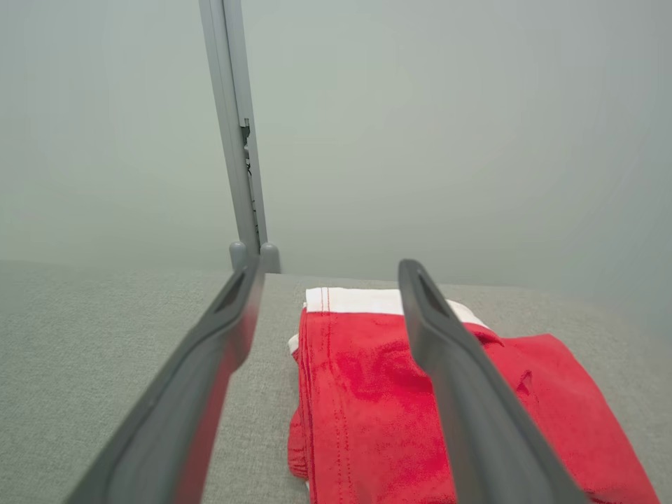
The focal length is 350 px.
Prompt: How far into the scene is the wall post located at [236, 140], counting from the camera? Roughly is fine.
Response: about 64 centimeters

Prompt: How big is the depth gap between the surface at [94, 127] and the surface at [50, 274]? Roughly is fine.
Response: about 21 centimeters

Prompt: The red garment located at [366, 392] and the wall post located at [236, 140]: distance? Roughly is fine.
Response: about 57 centimeters

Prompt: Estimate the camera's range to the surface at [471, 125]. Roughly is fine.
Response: about 57 centimeters

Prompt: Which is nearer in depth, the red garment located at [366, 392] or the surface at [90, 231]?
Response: the red garment located at [366, 392]

